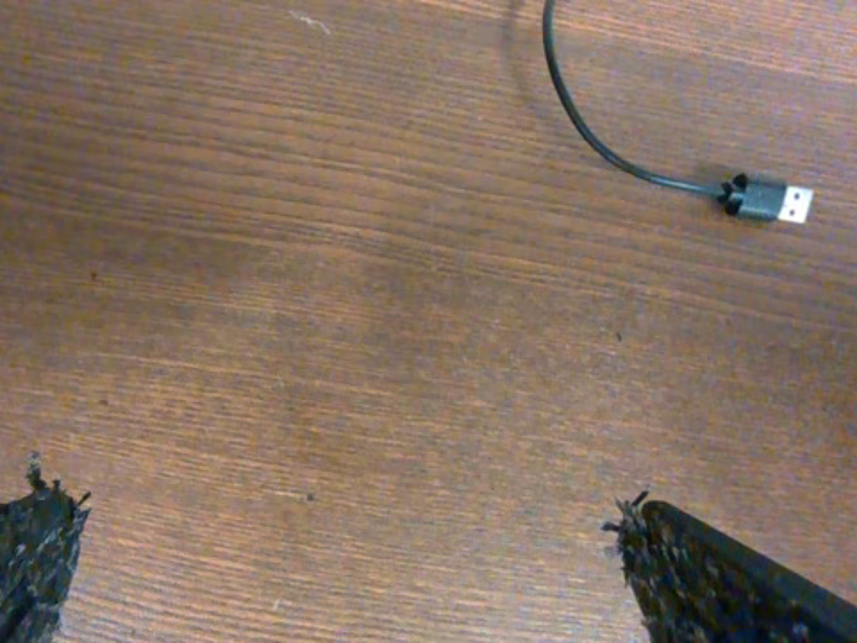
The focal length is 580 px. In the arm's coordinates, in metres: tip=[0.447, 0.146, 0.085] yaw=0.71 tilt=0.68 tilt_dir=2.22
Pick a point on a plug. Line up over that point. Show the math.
Plug: at (754, 199)
Spot straight below the gripper: (347, 490)
Offset right in the picture ≈ 0.146 m
Offset up in the picture ≈ 0.103 m
Picture right, in the arm's axes = (cos(yaw), sin(yaw)) = (cos(0.71), sin(0.71)) = (0.758, 0.652)
Picture up, in the arm's axes = (-sin(yaw), cos(yaw)) = (-0.652, 0.758)
Move = offset right × picture right + offset up × picture up = 0.146 × (0.758, 0.652) + 0.103 × (-0.652, 0.758) = (0.044, 0.173) m
Goal = tip + move = (0.447, 0.146) + (0.044, 0.173) = (0.491, 0.319) m
Length of the move = √(0.044² + 0.173²) = 0.179 m
Lined up before moving (within 0.02 m)? 0.179 ≥ 0.02, so no
